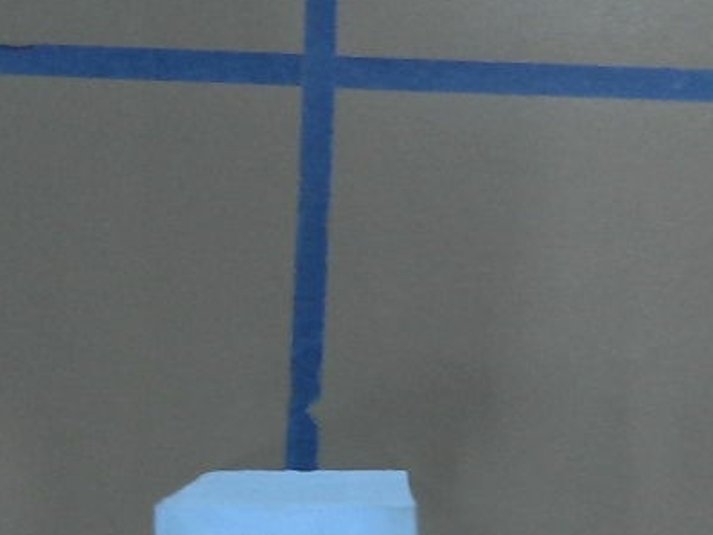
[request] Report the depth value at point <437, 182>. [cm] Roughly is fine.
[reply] ~25 centimetres.
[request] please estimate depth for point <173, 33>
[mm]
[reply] ~255 millimetres.
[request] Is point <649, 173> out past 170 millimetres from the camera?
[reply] Yes.
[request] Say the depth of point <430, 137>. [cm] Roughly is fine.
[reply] ~25 centimetres.
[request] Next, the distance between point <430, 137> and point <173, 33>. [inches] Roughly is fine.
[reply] ~3 inches.
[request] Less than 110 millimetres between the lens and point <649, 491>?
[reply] No.
